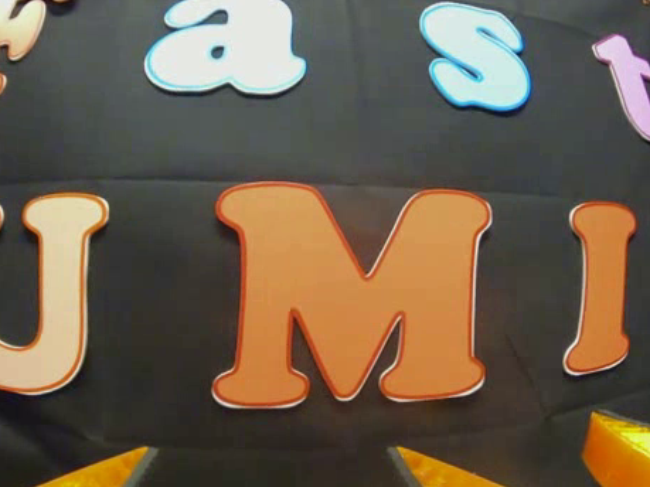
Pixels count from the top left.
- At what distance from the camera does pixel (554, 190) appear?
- Depth: 0.663 meters.
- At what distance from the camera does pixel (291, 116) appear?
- Depth: 0.604 meters.
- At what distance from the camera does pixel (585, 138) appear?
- Depth: 0.687 meters.
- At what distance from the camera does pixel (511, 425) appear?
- Depth: 0.628 meters.
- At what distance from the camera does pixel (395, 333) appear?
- Depth: 0.596 meters.
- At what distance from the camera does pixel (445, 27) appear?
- Depth: 0.664 meters.
